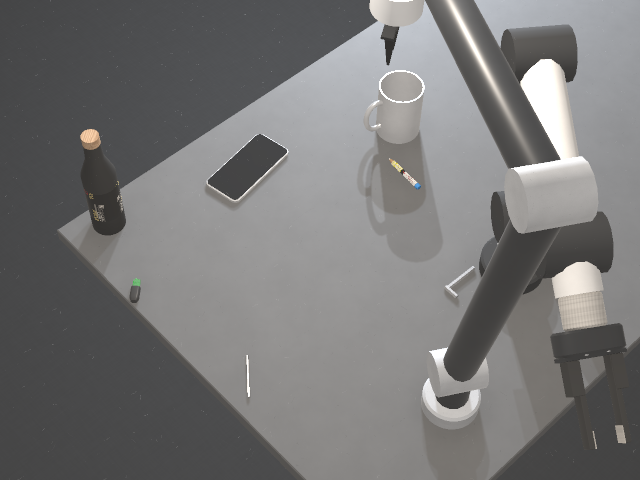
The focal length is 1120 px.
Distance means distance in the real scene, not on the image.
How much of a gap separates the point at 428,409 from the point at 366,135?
2.002 ft

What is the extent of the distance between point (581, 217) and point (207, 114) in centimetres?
236.8

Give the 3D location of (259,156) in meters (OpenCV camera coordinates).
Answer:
(-0.113, -0.157, 2.098)

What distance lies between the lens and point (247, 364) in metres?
1.834

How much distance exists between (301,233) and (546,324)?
457 mm

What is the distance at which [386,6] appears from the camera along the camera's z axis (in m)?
1.646

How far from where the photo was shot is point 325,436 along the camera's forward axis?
1764 mm

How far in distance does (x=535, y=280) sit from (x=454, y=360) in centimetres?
35.3

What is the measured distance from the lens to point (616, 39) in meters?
2.312

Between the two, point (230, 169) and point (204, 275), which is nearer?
point (204, 275)

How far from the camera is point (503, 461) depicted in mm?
1742

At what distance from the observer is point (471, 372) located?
1.644 meters

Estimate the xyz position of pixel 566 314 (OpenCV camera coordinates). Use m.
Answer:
(0.337, 0.102, 1.530)

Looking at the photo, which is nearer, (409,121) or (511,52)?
(511,52)

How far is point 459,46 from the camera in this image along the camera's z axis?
4.393ft

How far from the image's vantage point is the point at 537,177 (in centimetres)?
115.5

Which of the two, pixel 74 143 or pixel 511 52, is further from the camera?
pixel 74 143
